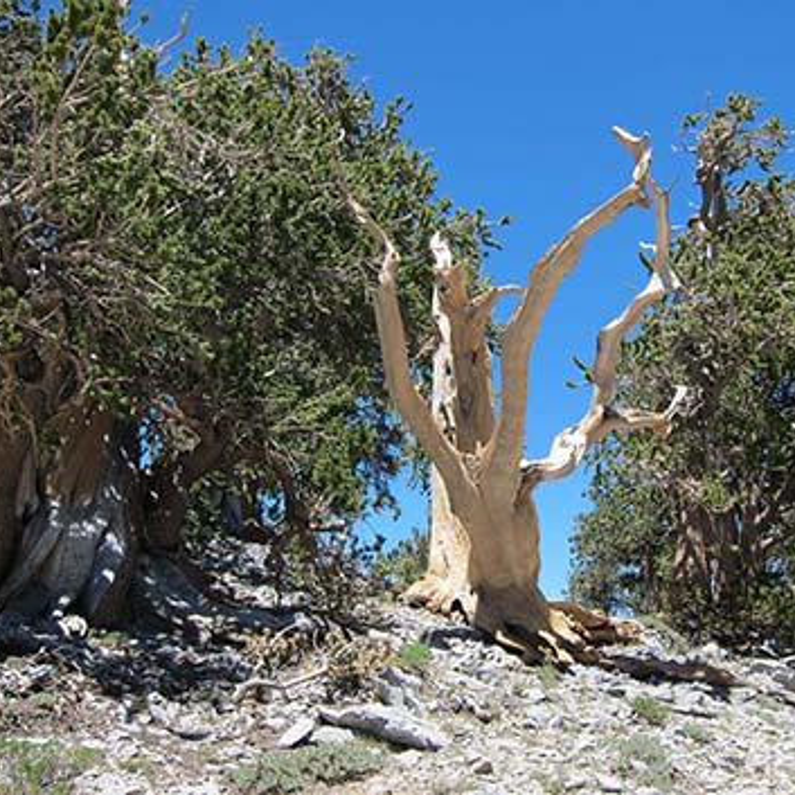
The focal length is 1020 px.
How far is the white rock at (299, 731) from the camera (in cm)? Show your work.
Opposite edges: (279, 748), (313, 719)
Physical size ≈ 32.0 cm
Apparent size = √((313 - 279)² + (748 - 719)²) = 45 px
Depth = focal length × physical size / apparent size = 1020 × 32.0 / 45 = 725.3 cm
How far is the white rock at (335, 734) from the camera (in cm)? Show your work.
Opposite edges: (309, 738), (355, 737)
Physical size ≈ 33.6 cm
Apparent size = √((355 - 309)² + (738 - 737)²) = 46 px
Depth = focal length × physical size / apparent size = 1020 × 33.6 / 46 = 745.0 cm
